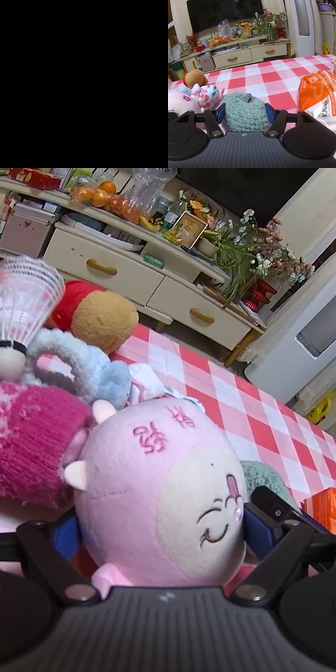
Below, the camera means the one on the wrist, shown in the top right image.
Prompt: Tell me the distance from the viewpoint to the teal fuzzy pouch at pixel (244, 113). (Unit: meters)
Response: 0.112 meters

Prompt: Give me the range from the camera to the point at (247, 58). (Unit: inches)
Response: 53.1 inches

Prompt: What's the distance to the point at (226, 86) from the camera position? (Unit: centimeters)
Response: 26.7 centimeters

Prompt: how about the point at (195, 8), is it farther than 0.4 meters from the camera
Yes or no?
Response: yes

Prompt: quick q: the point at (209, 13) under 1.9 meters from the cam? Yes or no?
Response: yes

